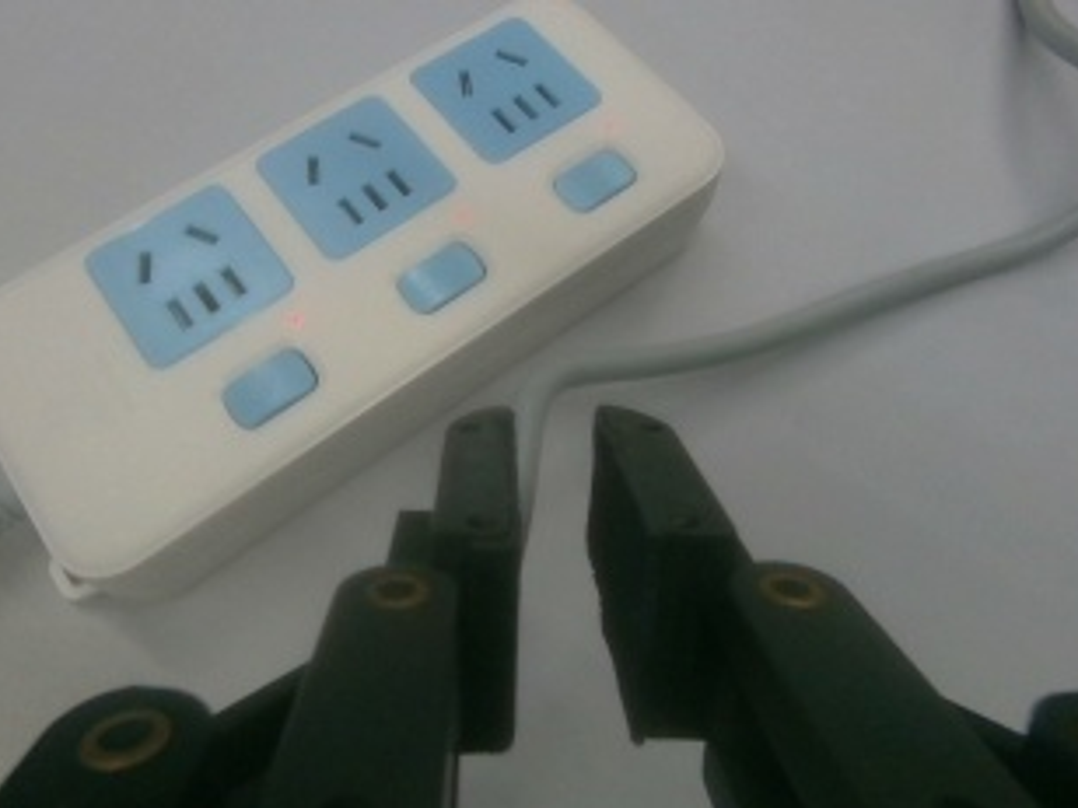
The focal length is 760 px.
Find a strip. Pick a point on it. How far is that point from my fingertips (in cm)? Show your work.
Where the fingertips would meet: pixel (545, 463), depth: about 11.2 cm
Strip: pixel (341, 299), depth: about 15.8 cm
Forward = object depth - fingertip depth = 15.8 - 11.2 = 4.6 cm
Right of the fingertips: about -3.9 cm
Down from the fingertips: about -3.2 cm
Straight-line distance = sqrt(forward^2 + right^2 + down^2) = sqrt(4.6^2 + (-3.9)^2 + (-3.2)^2) = 6.8 cm
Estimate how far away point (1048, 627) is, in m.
0.165
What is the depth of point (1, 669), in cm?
15.9
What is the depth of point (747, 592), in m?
0.070
